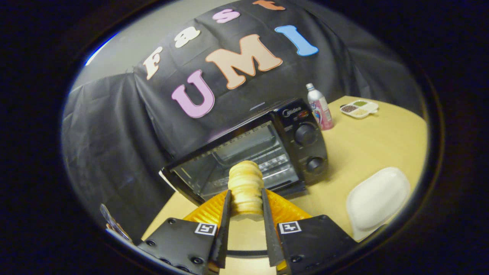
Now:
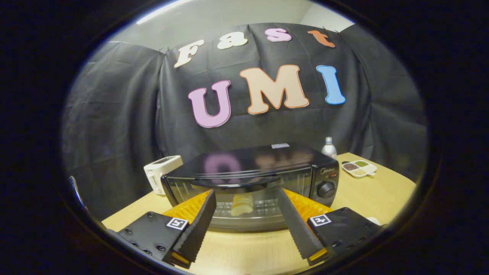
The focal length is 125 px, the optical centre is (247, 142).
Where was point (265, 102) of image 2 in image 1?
[240, 74]
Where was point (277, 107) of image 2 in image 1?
[253, 74]
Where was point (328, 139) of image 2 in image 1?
[309, 85]
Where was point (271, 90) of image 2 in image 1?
[241, 62]
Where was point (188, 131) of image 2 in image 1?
[187, 127]
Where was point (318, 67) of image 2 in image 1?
[276, 29]
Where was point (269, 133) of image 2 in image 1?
[257, 100]
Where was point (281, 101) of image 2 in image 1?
[254, 68]
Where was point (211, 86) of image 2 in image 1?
[187, 81]
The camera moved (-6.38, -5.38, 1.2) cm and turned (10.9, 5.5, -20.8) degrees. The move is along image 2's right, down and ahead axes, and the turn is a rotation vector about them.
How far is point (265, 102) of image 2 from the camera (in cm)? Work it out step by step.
Match in image 1: (240, 74)
Lens distortion: too large to triangulate
Depth ≈ 65.6 cm
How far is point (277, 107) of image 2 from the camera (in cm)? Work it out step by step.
Match in image 1: (253, 74)
Lens distortion: too large to triangulate
Depth ≈ 64.9 cm
